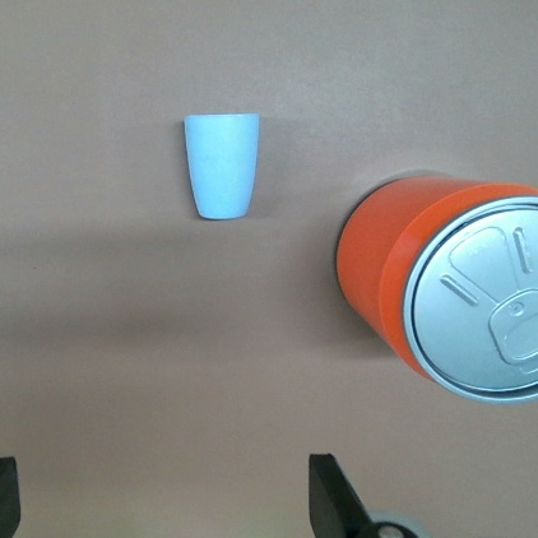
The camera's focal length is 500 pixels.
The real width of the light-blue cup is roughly 0.069 m.
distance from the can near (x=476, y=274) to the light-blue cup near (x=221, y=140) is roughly 0.257 m
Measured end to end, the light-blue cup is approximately 0.106 m.
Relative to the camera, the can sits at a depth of 0.369 m.
